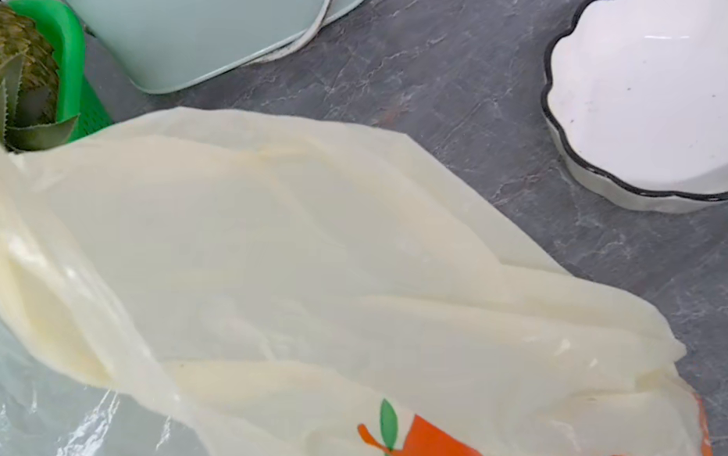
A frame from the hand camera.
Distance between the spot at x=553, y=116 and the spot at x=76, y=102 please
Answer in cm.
30.5 cm

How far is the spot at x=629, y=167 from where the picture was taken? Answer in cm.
It's 34.1 cm away.

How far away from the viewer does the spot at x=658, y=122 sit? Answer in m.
Approximately 0.347 m.

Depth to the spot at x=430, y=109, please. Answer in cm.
Its depth is about 39.4 cm.

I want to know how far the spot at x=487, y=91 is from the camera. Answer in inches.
15.4 in or so.

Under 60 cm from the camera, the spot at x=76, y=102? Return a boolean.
true

